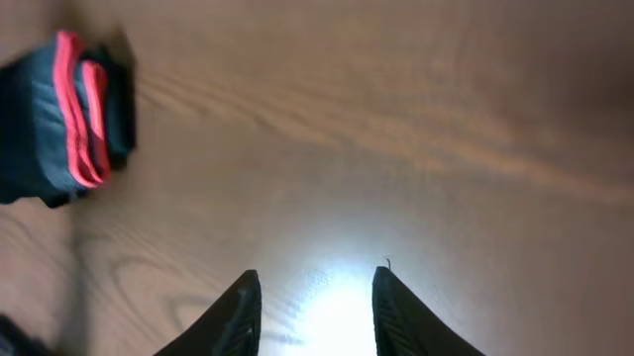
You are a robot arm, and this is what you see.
Find the depth of the surface at <386, 113>. Tell me briefly. -> The surface at <386, 113> is at a depth of 27.6 cm.
Now determine: the surface at <369, 121> or the surface at <577, 231>, which is farther from the camera? Answer in a sentence. -> Between the surface at <369, 121> and the surface at <577, 231>, the object deeper in the scene is the surface at <369, 121>.
What distance separates the surface at <77, 112> from the camera? Answer in a sentence. -> The camera sees the surface at <77, 112> at a depth of 37.5 cm.
How far does the surface at <139, 83> lie from the point of view of this shot? Answer in a sentence. -> The surface at <139, 83> appears at a camera distance of 41.8 cm.
How long would a straight line from the surface at <501, 180> to the surface at <139, 83> be? Answer in a sentence. -> Taking depth into account, the surface at <501, 180> and the surface at <139, 83> are 42.9 cm apart.
